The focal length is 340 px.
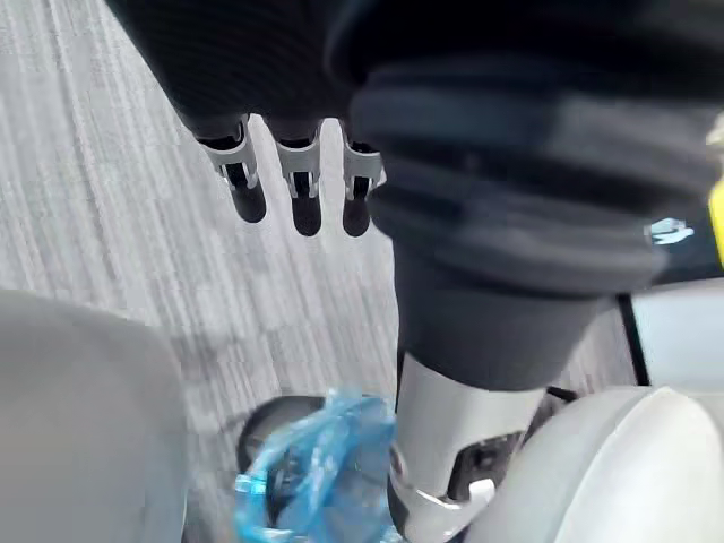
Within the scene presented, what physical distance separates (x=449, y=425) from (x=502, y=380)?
0.017 m

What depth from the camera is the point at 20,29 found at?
0.491 m

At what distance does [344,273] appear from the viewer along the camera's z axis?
738 mm

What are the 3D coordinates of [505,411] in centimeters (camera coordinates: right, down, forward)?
(2.8, 2.6, 7.0)

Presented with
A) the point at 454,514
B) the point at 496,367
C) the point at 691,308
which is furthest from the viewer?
the point at 691,308

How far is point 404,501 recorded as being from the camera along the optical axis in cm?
9.1

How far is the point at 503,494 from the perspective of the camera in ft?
2.122

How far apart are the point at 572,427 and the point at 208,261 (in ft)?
2.578

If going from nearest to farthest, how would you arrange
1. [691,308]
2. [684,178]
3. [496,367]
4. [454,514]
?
[684,178] < [496,367] < [454,514] < [691,308]

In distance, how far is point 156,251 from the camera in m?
0.549

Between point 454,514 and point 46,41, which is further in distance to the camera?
point 46,41

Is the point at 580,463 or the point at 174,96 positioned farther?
the point at 580,463

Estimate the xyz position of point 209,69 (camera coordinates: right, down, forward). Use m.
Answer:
(-0.032, -0.042, 0.068)

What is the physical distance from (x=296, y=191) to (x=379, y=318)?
628 millimetres

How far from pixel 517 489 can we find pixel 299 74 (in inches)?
30.31

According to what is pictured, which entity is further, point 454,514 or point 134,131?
point 134,131

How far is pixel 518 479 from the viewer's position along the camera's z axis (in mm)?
656

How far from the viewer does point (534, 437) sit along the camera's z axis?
752mm

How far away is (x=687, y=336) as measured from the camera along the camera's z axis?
131.0cm

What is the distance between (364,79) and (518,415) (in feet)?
0.232

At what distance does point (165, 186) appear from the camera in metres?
0.569

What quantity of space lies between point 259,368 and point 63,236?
349 millimetres

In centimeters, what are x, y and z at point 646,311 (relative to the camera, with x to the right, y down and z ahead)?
(114.5, 12.1, 140.4)
